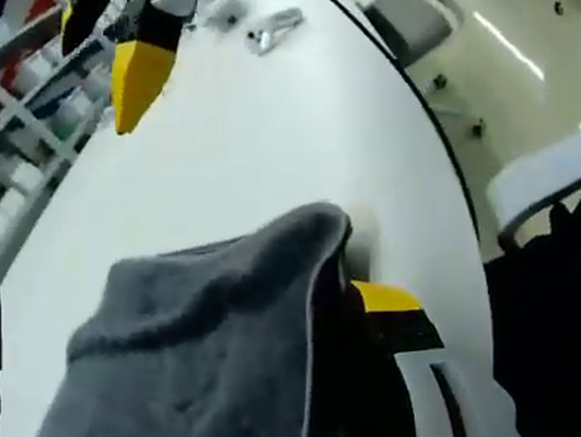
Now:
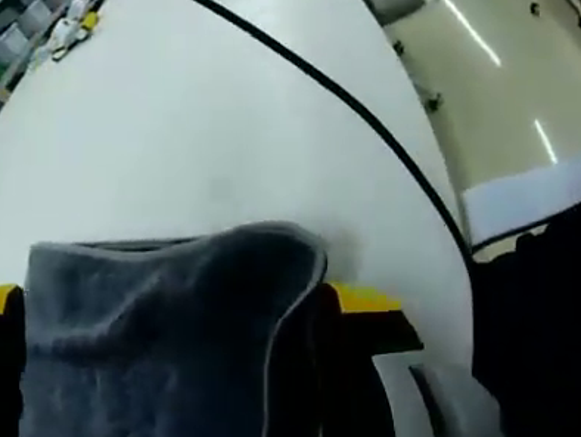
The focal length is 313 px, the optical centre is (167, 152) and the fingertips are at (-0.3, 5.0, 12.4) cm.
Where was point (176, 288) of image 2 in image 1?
[239, 269]
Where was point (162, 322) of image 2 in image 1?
[228, 298]
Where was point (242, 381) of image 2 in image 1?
[293, 338]
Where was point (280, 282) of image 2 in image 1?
[321, 249]
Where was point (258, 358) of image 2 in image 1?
[306, 316]
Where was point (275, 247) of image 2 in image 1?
[316, 221]
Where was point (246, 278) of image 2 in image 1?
[294, 250]
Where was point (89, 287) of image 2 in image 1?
[166, 284]
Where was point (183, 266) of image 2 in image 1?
[244, 253]
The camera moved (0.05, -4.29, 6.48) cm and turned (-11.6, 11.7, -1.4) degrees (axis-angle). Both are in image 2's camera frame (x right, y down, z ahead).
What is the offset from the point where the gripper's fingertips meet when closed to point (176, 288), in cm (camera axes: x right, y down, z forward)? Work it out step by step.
Match in image 1: (239, 269)
Lens distortion: small
With the camera's turn undone = (239, 269) rotated by (11.6, -11.7, 1.4) degrees = (170, 200)
Shift in y = 200 - 288 = -88 px
Pixels from centre = 200 - 152 = 48 px
Depth = (focal length * move down - pixels from centre * move ahead) / shift = (313 * (-4.29) - 48 * 6.48) / (-88) = (-1342.77 - 311.04) / (-88) = -1653.81 / (-88) = 18.8 cm
Right of the camera: about 0.6 cm
Down from the camera: about 8.8 cm
From the fingertips = (right, down, depth) - fingertips = (0.6, 8.8, 18.8) - (-0.3, 5.0, 12.4) = (0.9, 3.8, 6.4) cm
If I closed now, would that point be between the fingertips? no
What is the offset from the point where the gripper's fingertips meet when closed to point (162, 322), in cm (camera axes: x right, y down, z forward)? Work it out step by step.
Match in image 1: (228, 298)
Lens distortion: significant, but it mostly cancels in the depth
With the camera's turn undone = (228, 298) rotated by (11.6, -11.7, 1.4) degrees = (159, 225)
Shift in y = 225 - 322 = -97 px
Pixels from centre = 225 - 152 = 73 px
Depth = (focal length * move down - pixels from centre * move ahead) / shift = (313 * (-4.29) - 73 * 6.48) / (-97) = (-1342.77 - 473.04) / (-97) = -1815.81 / (-97) = 18.7 cm
Right of the camera: about -0.3 cm
Down from the camera: about 11.4 cm
From the fingertips = (right, down, depth) - fingertips = (-0.3, 11.4, 18.7) - (-0.3, 5.0, 12.4) = (0.0, 6.4, 6.3) cm
If I closed now, would that point be between the fingertips? no
